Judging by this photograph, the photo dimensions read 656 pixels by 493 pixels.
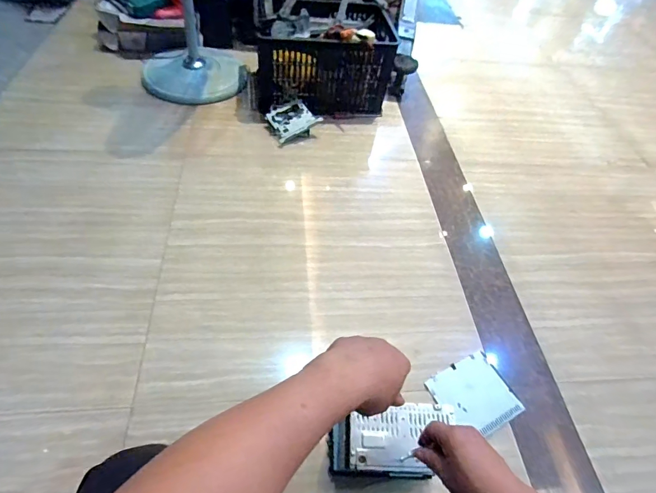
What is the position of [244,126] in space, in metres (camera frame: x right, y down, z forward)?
(-0.320, -0.459, 1.481)

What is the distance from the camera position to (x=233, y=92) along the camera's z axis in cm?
158.1

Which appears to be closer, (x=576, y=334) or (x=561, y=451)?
(x=561, y=451)

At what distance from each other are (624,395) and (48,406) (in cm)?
130.5

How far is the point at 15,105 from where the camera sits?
57.45 inches

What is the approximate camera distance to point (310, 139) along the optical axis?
143.1cm

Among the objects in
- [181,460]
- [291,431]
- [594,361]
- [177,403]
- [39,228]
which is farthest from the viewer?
[39,228]

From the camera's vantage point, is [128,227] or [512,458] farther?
[128,227]

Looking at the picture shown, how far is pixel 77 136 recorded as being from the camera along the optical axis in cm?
135.8

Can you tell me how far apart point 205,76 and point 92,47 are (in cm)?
63.9

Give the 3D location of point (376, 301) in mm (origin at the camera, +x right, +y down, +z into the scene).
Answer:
(127, 145, 1015)

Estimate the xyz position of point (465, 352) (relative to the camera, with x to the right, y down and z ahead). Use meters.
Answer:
(0.339, 0.260, 0.955)

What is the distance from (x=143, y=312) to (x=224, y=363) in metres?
0.249

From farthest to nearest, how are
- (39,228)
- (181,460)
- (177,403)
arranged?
(39,228) → (177,403) → (181,460)

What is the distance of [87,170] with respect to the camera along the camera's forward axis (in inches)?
49.42

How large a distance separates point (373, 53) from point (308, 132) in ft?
1.172

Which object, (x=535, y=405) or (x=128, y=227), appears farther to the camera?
(x=128, y=227)

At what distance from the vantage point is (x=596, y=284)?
113.4 centimetres

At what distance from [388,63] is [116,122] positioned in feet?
3.342

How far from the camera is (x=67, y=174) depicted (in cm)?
123.8

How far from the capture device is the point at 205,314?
0.972m

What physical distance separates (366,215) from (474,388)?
569mm

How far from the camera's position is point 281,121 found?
1.415 metres
